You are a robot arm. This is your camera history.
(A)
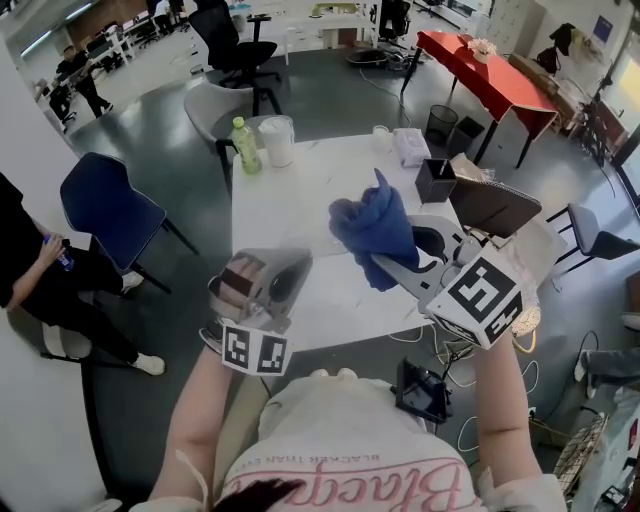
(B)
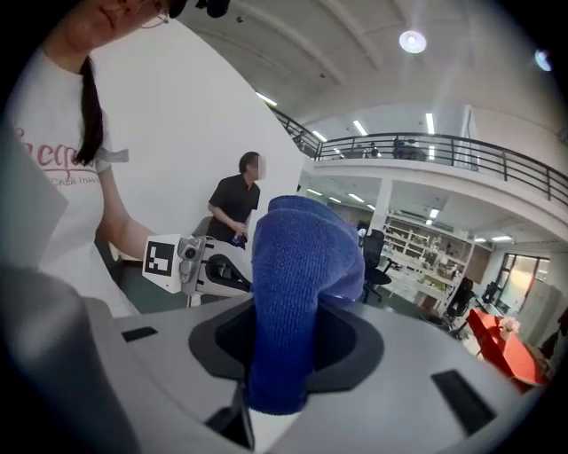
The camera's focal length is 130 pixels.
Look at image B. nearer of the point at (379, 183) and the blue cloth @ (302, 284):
the blue cloth @ (302, 284)
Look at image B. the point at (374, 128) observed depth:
4.50 meters
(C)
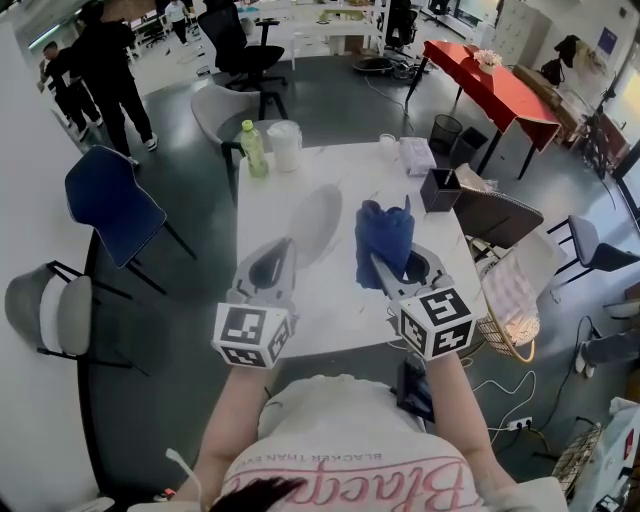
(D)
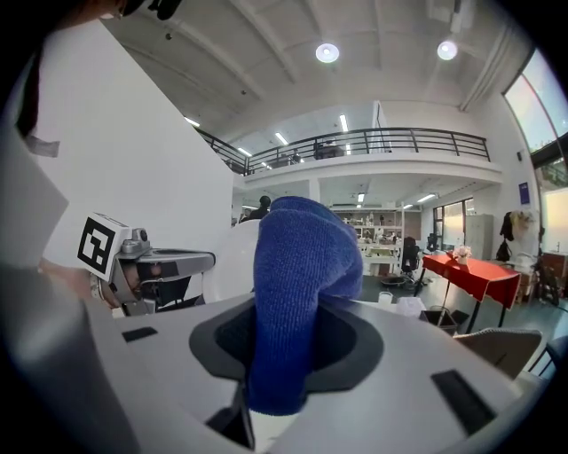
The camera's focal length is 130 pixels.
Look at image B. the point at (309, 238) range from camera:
0.08 meters
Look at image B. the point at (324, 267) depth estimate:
0.08 meters
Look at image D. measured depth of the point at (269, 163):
4.51 meters
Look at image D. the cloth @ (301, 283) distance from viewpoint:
0.08 meters
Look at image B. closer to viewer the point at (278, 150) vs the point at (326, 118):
the point at (278, 150)
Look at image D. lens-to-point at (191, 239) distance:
1.57 meters
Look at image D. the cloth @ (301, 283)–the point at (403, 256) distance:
3.88 meters
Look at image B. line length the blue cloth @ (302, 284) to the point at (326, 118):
6.36 meters
